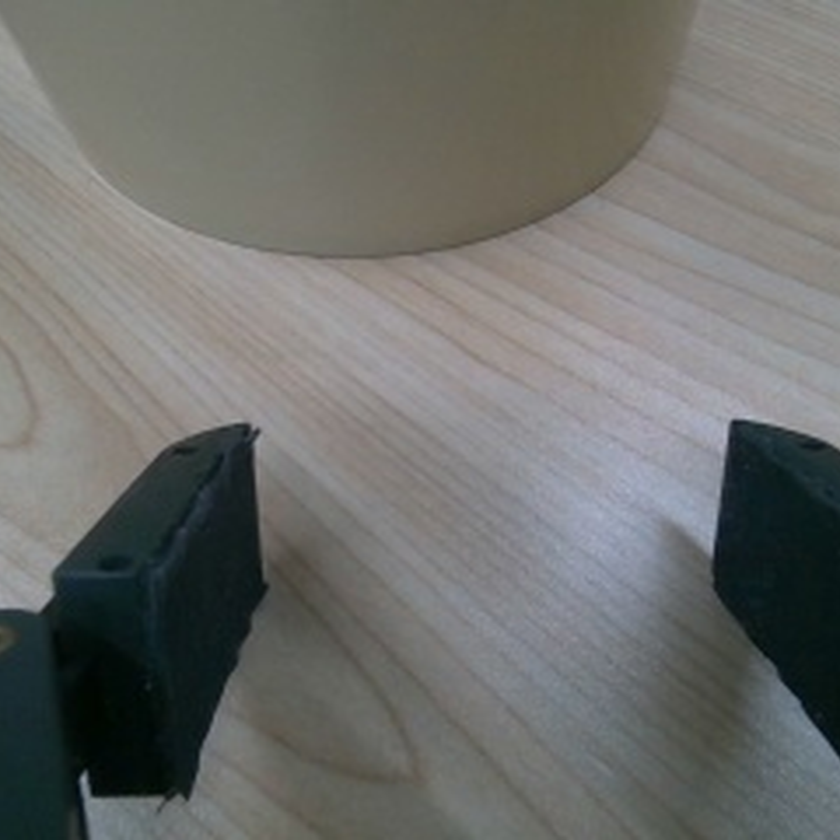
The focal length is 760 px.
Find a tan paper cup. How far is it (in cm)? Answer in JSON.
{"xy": [316, 127], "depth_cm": 11.2}
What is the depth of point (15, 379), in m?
0.122
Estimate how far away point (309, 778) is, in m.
0.093
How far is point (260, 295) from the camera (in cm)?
13.1
